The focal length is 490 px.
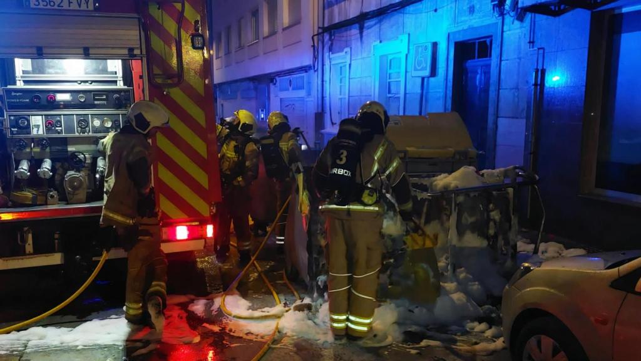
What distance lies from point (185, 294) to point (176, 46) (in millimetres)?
2430

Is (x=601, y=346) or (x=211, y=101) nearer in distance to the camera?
(x=601, y=346)

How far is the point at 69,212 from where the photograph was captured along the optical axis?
4.42 metres

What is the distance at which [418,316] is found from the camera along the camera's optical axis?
4.28 metres

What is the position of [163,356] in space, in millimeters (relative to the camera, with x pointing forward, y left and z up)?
(3736, 1193, -1331)

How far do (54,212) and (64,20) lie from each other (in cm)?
167

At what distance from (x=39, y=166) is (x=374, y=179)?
3441mm

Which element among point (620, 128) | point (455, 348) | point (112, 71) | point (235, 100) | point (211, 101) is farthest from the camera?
point (235, 100)

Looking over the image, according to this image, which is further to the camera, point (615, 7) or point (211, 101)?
point (615, 7)

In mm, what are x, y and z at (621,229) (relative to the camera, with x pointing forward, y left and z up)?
(6066, -3701, -597)

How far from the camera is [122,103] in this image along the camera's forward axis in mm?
5172

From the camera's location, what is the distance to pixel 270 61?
18.7 m

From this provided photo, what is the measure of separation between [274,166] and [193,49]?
7.21 ft

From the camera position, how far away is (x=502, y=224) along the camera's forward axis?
4953 mm

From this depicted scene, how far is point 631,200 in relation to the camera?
20.0 ft

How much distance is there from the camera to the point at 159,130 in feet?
14.3

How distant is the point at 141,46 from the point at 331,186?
2.12 m

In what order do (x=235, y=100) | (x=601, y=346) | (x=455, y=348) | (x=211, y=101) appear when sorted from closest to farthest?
(x=601, y=346) → (x=455, y=348) → (x=211, y=101) → (x=235, y=100)

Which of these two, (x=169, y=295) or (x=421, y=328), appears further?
(x=169, y=295)

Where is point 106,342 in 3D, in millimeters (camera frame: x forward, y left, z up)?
(3932, 1705, -1290)

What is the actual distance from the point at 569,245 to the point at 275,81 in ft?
46.4

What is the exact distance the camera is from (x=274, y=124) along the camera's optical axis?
6.29 metres

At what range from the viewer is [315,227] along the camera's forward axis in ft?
14.9
